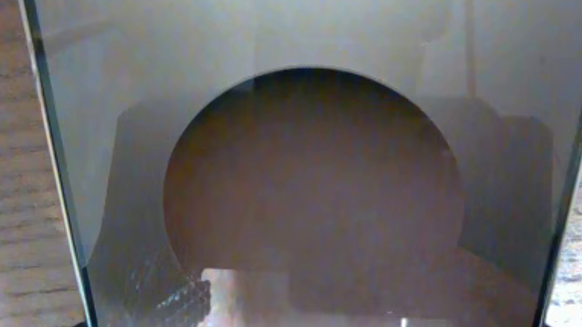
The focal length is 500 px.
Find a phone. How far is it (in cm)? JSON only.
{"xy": [319, 64], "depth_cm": 6.6}
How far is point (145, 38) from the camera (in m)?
0.065
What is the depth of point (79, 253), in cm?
7.8
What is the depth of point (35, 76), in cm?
7.4
